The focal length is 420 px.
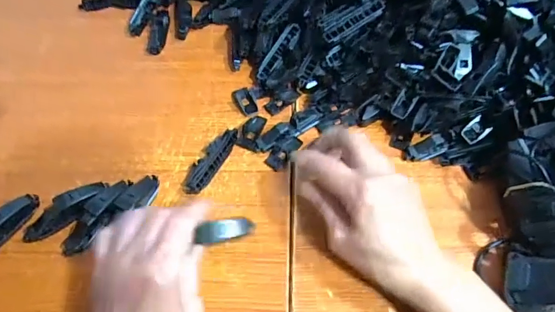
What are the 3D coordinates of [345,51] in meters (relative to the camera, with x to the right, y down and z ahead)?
(0.074, -0.114, 0.462)

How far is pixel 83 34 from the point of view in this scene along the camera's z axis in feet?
1.846

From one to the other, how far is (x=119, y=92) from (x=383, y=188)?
336 mm

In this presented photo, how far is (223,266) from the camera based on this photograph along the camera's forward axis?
14.31 inches

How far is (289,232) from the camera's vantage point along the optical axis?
380 mm

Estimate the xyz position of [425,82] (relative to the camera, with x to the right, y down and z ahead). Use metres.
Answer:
(0.150, -0.075, 0.427)

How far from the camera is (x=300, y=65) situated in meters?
0.471

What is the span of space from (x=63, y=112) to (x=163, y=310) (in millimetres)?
297

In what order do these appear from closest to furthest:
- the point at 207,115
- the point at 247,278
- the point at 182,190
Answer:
the point at 247,278 → the point at 182,190 → the point at 207,115

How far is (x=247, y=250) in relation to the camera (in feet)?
1.224

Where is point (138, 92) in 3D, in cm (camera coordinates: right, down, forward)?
(-16.3, -7.4, 49.4)

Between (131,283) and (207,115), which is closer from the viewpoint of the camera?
(131,283)

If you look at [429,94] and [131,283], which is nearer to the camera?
[131,283]

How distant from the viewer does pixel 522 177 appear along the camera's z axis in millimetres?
365

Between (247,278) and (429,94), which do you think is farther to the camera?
(429,94)

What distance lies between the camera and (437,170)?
415mm

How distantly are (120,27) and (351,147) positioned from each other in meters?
0.381

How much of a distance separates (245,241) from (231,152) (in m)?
0.098

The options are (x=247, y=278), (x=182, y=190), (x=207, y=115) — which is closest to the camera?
(x=247, y=278)

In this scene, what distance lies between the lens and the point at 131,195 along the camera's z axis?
0.382 m

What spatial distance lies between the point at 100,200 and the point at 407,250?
0.872 feet

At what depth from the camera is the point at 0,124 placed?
46.2cm

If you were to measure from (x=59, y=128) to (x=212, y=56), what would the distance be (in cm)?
19.3
